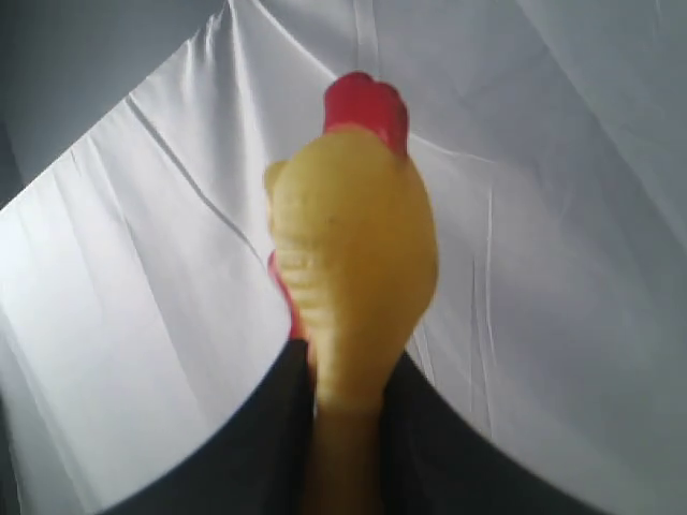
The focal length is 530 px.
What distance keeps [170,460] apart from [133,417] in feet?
0.300

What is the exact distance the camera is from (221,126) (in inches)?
25.83

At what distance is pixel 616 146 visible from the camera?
0.408 metres

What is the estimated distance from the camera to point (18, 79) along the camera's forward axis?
1.175 meters

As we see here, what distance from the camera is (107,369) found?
79.1 centimetres

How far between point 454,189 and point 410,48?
14.1cm

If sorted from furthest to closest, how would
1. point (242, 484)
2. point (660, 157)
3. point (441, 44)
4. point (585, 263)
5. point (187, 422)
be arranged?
point (187, 422), point (441, 44), point (585, 263), point (660, 157), point (242, 484)

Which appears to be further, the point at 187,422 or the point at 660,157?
the point at 187,422

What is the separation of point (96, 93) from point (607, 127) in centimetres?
89.9

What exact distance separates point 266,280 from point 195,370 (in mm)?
167

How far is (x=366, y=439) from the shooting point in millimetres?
92

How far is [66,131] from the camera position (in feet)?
3.488

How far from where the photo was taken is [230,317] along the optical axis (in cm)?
65.2

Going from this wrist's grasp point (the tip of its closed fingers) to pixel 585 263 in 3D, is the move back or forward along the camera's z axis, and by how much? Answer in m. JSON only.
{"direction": "forward", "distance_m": 0.305}

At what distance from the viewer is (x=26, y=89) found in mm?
1156

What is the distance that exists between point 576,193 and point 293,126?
306 millimetres

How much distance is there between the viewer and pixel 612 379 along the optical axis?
0.420 metres

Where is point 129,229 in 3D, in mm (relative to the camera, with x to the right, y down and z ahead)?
(-304, -8, 762)

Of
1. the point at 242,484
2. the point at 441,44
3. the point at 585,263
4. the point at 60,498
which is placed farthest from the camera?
the point at 60,498

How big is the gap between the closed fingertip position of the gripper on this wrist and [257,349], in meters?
0.528

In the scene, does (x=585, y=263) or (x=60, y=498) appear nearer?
(x=585, y=263)

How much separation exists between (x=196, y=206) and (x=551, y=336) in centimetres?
45.1

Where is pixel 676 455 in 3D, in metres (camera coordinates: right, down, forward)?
(0.250, 0.165, 0.397)

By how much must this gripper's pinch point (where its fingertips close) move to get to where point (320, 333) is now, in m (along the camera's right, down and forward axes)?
(-0.003, -0.015, -0.027)

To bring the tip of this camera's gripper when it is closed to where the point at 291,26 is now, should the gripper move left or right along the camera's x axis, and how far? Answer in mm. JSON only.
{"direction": "left", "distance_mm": 55}

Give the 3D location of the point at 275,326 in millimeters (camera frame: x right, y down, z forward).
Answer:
(-77, 107, 614)

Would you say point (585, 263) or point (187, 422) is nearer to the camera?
point (585, 263)
